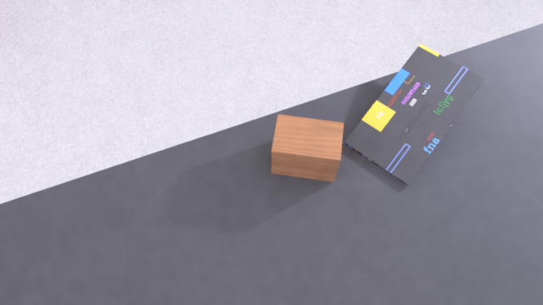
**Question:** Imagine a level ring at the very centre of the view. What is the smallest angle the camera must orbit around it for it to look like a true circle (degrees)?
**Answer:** 30

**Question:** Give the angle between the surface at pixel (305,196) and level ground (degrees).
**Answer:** 0

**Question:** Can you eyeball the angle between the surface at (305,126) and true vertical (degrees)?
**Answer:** 90

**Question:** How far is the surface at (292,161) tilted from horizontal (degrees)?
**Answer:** 90

